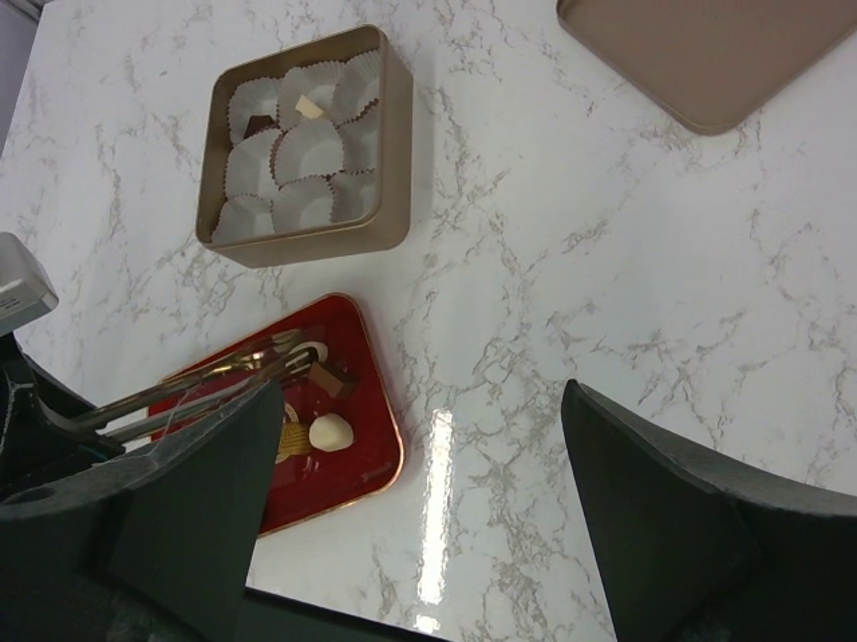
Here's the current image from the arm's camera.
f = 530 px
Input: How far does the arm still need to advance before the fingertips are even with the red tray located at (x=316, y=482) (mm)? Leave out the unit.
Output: 97
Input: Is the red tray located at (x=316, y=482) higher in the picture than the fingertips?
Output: no
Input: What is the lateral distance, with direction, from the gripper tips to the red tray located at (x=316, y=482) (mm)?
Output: left by 87
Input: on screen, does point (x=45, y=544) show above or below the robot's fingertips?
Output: below
